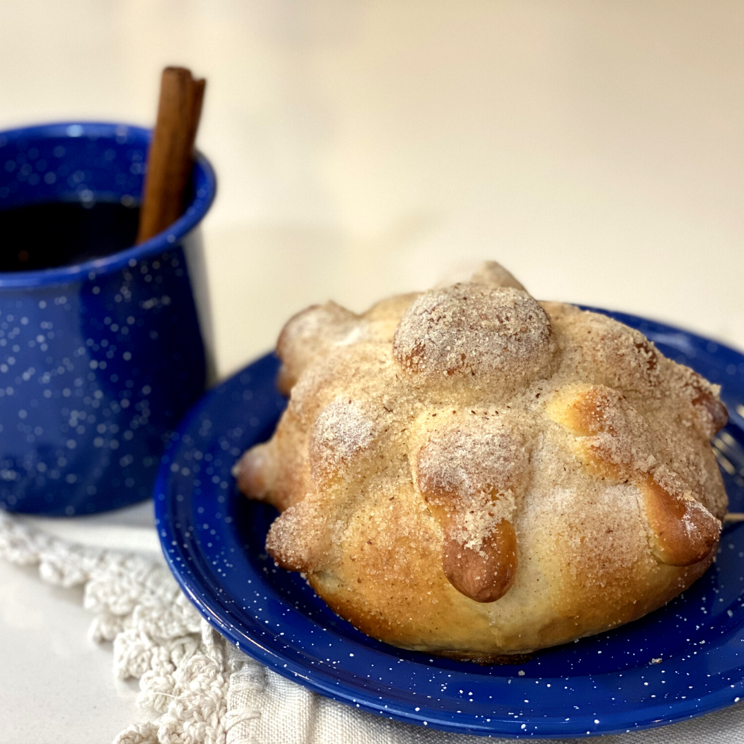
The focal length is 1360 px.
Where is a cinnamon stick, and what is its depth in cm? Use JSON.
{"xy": [170, 150], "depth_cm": 42.2}
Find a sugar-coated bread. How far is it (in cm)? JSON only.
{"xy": [489, 468], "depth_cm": 33.4}
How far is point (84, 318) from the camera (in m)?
0.396
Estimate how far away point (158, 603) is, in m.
0.383
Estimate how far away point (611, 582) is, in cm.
33.7
